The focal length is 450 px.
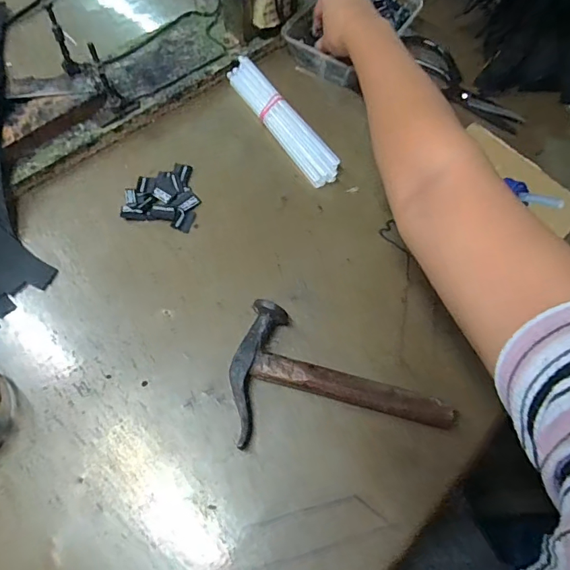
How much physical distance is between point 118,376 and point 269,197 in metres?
0.233

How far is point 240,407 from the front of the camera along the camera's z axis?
14.18 inches

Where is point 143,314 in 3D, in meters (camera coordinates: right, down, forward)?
(-0.129, 0.027, 0.407)

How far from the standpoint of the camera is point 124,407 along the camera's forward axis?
0.372m

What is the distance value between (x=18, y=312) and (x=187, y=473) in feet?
0.696

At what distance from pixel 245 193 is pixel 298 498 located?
0.983ft

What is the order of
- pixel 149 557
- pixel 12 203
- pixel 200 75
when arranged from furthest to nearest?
1. pixel 200 75
2. pixel 12 203
3. pixel 149 557

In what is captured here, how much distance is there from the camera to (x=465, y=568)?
44.4 cm

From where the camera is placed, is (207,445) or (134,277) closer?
(207,445)

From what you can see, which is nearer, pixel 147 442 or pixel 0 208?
pixel 147 442

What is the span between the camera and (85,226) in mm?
444

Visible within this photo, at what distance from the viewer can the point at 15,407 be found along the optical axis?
1.199 feet

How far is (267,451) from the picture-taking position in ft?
1.190

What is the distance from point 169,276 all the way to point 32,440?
17.5 cm

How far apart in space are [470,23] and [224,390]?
1.844 ft

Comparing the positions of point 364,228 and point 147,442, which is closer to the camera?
point 147,442

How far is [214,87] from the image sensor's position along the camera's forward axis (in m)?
0.534

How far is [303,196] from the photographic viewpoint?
0.478 meters

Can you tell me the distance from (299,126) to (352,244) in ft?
0.481

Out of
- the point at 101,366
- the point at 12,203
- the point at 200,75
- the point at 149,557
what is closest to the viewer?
the point at 149,557

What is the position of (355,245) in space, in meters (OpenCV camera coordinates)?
(0.071, -0.040, 0.452)

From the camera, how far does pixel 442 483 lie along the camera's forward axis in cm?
35.9

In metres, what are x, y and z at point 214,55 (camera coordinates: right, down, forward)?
(-0.085, -0.277, 0.540)
